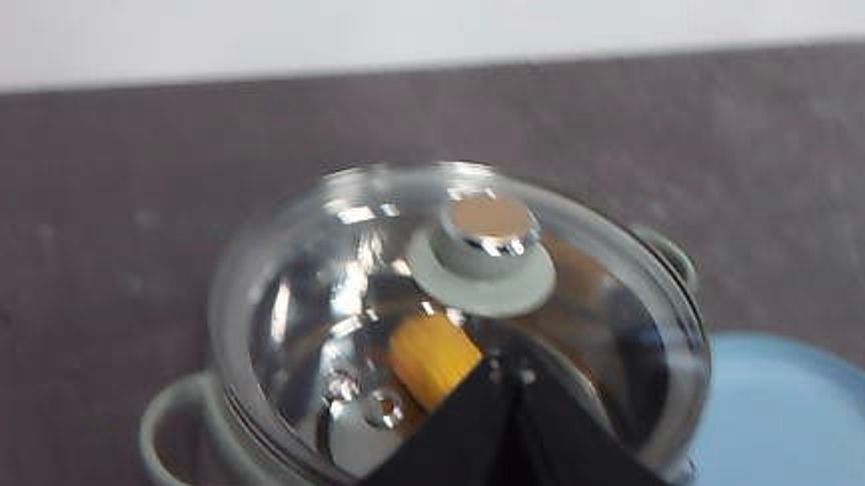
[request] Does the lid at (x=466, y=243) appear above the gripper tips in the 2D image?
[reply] Yes.
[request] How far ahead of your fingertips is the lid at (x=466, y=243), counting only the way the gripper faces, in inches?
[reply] Along where the gripper points, the separation between its tips and the lid is 9.7 inches.
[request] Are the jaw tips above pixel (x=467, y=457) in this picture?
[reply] Yes.
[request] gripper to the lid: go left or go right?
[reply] The lid is positioned to the gripper's left.
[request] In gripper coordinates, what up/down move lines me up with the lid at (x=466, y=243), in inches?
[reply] The up/down offset of the lid at (x=466, y=243) from the tool axis, in the gripper's frame, is 3.4 inches down.
